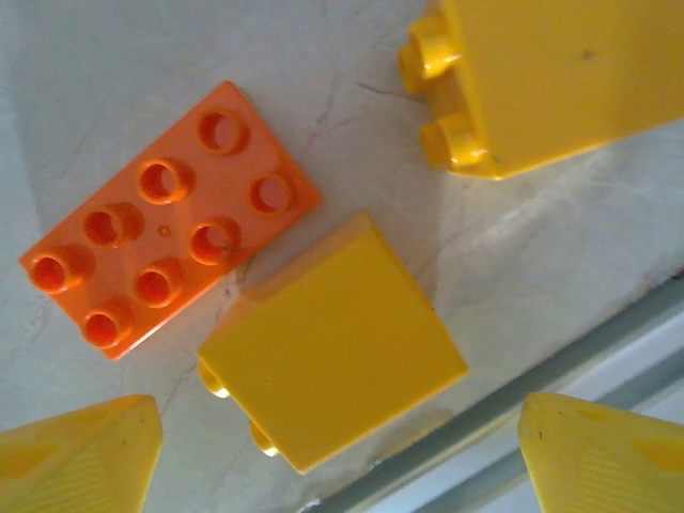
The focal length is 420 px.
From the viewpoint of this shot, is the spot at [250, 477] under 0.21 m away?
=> Yes
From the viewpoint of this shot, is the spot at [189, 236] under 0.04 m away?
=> No
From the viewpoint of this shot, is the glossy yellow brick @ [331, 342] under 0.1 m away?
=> Yes
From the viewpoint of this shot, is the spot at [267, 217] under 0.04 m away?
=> No
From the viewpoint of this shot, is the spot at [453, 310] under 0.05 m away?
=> No
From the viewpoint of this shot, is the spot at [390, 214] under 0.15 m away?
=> Yes
